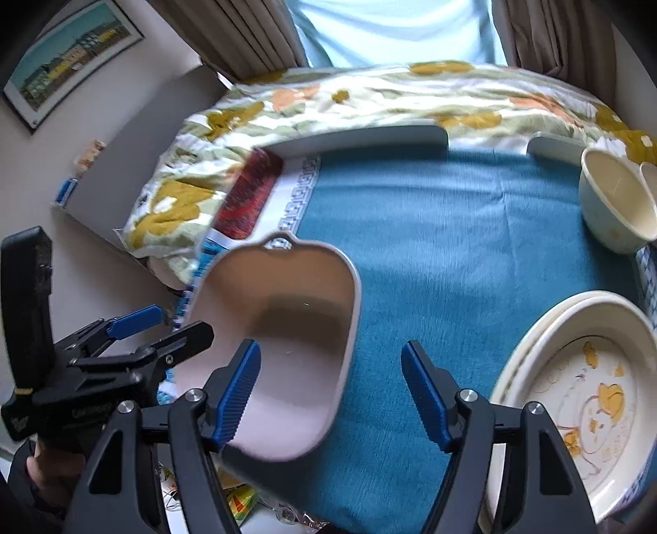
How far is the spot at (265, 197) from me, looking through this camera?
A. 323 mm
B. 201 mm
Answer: A
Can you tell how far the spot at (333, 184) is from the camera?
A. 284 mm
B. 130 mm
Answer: A
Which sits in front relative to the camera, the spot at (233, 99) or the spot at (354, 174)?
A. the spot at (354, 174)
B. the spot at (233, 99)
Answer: A
